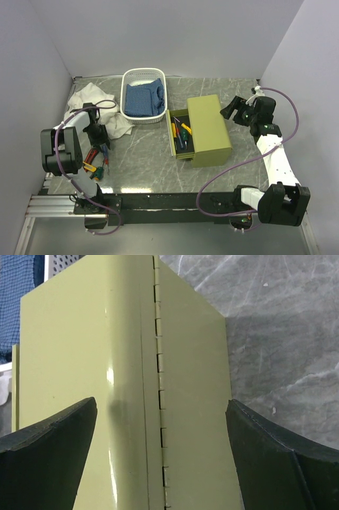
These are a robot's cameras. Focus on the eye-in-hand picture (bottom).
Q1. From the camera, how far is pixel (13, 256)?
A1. 50.1 cm

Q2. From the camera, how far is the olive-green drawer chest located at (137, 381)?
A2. 16.2 cm

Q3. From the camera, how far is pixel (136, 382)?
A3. 16.1 cm

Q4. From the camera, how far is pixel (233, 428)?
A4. 13.2 cm

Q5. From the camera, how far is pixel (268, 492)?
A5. 8.7 cm

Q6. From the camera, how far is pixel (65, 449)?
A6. 10.8 cm

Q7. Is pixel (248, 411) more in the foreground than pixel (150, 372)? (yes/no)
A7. Yes

